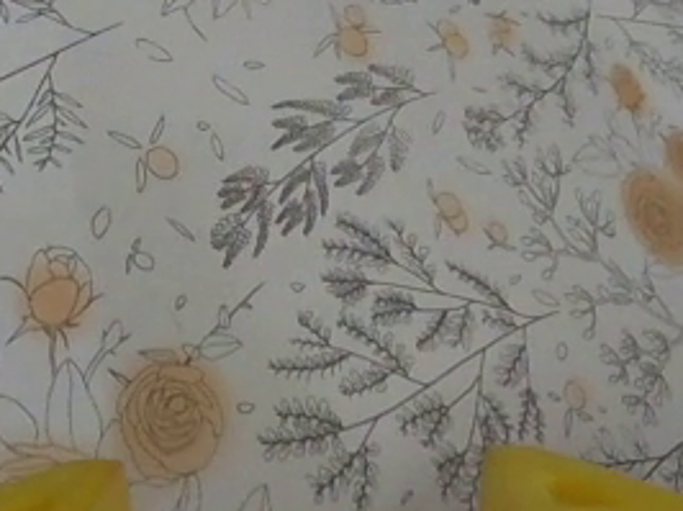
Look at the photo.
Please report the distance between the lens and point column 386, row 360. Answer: about 27.9 centimetres
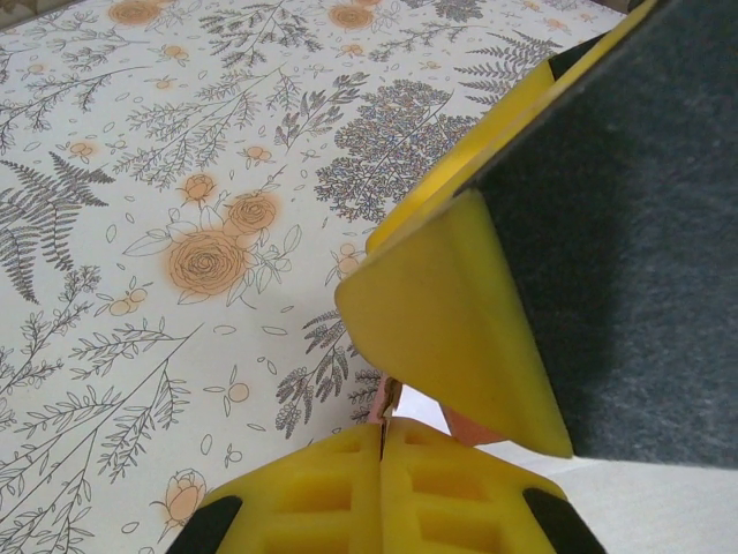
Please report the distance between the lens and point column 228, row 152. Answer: about 29.3 centimetres
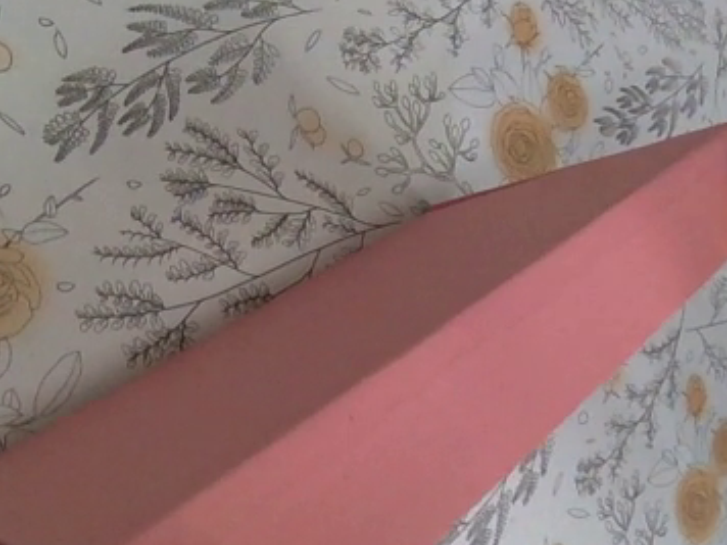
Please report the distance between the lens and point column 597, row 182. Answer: about 20.5 centimetres
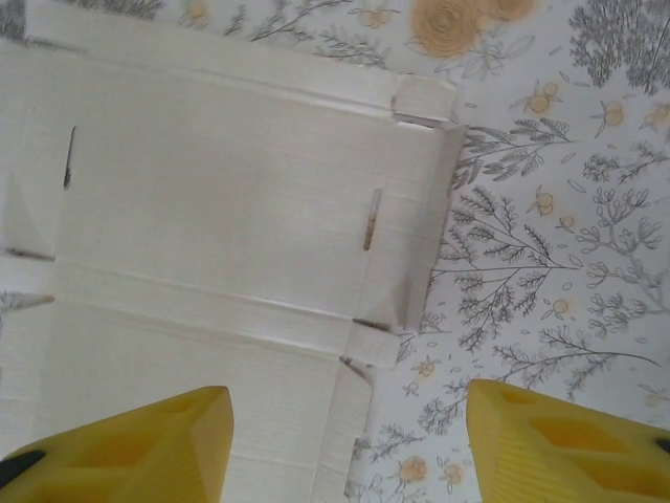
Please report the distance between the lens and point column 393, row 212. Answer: about 25.9 centimetres
